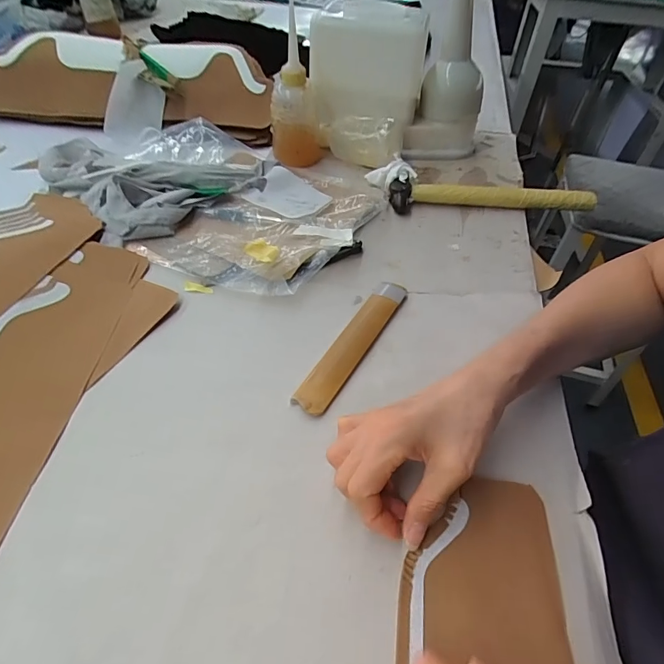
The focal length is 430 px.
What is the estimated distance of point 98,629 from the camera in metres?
0.241

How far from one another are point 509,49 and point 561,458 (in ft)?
4.365

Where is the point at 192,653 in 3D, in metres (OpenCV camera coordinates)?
(-0.079, 0.181, 0.236)

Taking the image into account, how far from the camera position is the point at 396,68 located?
715 millimetres

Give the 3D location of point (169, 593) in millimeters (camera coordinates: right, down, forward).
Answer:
(-98, 157, 254)

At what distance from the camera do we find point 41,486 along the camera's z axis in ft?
0.927

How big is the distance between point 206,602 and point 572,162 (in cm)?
119.1

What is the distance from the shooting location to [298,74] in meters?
0.541

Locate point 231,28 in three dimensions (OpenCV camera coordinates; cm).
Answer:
(-20.8, -62.8, 92.3)

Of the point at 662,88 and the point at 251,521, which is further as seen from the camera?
the point at 662,88

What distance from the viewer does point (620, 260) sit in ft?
1.189

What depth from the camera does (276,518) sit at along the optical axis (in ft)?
0.946

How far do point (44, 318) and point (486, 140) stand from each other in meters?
0.677

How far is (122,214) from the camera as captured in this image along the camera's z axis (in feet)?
1.628

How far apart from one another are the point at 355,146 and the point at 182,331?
0.367m

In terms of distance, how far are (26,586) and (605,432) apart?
0.435 metres

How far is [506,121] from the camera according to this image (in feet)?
2.864

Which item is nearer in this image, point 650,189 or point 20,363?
point 20,363

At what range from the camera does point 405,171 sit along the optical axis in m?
0.552

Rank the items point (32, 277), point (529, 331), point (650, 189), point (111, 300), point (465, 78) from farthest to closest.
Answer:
point (650, 189) → point (465, 78) → point (32, 277) → point (111, 300) → point (529, 331)

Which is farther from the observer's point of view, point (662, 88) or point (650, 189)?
point (662, 88)

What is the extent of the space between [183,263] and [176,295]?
4.8 cm

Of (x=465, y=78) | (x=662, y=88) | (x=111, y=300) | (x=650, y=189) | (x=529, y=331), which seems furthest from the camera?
(x=662, y=88)
